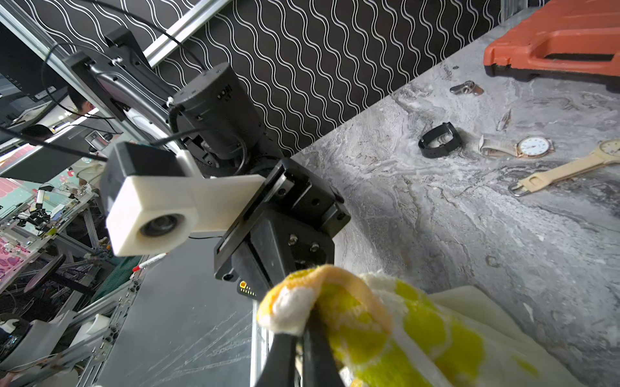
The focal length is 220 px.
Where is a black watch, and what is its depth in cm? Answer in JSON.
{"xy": [436, 152], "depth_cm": 37.4}
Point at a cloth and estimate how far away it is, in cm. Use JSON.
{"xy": [373, 328], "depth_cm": 7.7}
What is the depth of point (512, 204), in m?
0.274
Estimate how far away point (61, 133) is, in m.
0.669
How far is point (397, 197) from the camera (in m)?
0.372
